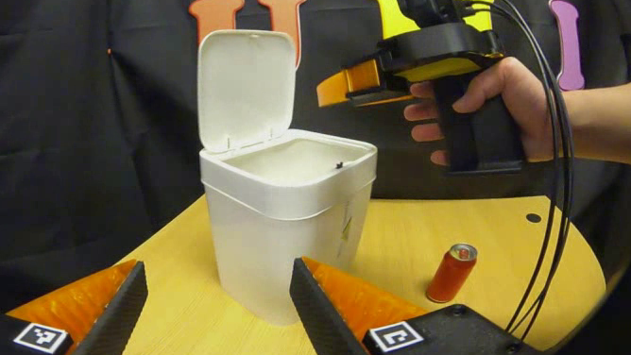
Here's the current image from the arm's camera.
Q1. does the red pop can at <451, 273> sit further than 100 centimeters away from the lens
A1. No

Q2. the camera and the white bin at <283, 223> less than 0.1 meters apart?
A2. No

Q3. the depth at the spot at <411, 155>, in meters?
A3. I'd estimate 0.73 meters.

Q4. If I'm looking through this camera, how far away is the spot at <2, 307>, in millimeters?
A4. The depth is 465 millimeters.

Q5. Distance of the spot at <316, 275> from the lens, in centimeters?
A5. Depth: 14 centimeters.

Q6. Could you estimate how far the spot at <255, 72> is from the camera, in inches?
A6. Close to 17 inches.

